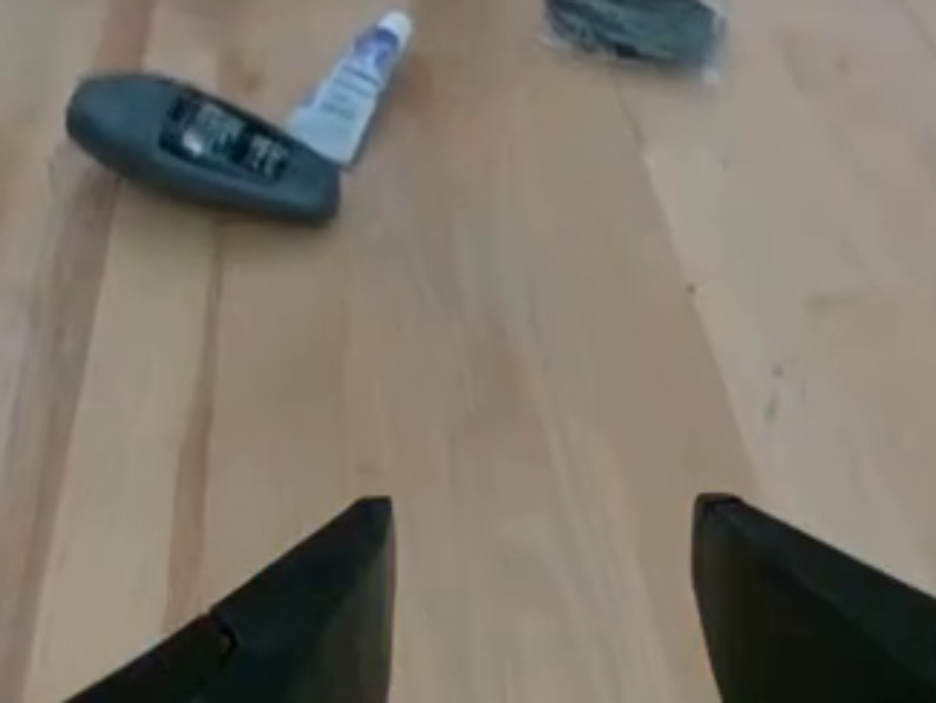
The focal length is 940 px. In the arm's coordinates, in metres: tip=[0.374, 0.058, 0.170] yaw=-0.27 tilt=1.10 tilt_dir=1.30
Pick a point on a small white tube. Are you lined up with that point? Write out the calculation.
Small white tube: pixel (347, 87)
Going straight down, the gripper lands: below the picture
Gap right in the picture ≈ -0.060 m
Gap up in the picture ≈ 0.333 m
Picture right, in the arm's axes = (cos(yaw), sin(yaw)) = (cos(-0.27), sin(-0.27)) = (0.964, -0.267)
Picture up, in the arm's axes = (-sin(yaw), cos(yaw)) = (0.267, 0.964)
Move = gap right × picture right + gap up × picture up = -0.060 × (0.964, -0.267) + 0.333 × (0.267, 0.964) = (0.031, 0.337) m
New position = tip + move = (0.374, 0.058) + (0.031, 0.337) = (0.405, 0.395) m
Length of the move = √(0.031² + 0.337²) = 0.338 m
Lined up (within 0.02 m)? 0.338 ≥ 0.02, so no
